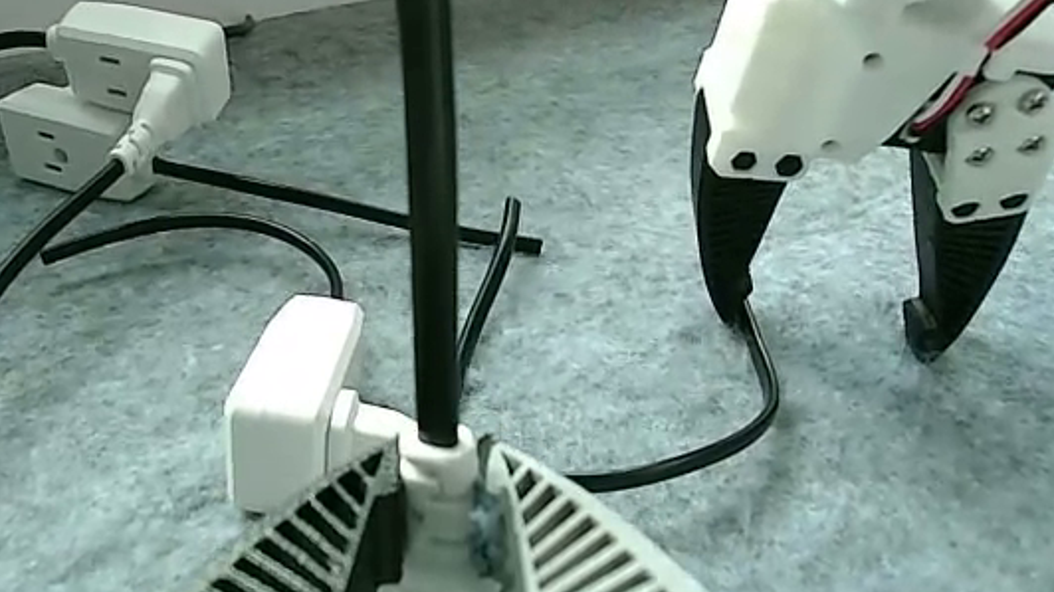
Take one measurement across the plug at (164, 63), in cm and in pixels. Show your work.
Physical size ≈ 5.7 cm
Edges: (48, 48), (228, 72)
Size in the image = √((228 − 48)² + (72 − 48)²) = 182 px
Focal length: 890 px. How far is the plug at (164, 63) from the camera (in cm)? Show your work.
Depth = focal length × physical size / size in the image = 890 × 5.7 / 182 = 27.9 cm
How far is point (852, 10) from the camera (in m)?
0.171
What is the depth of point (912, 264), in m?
0.282
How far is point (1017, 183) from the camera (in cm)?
19.8
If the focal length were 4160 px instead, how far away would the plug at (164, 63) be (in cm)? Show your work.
Depth = focal length × physical size / size in the image = 4160 × 5.7 / 182 = 130.3 cm
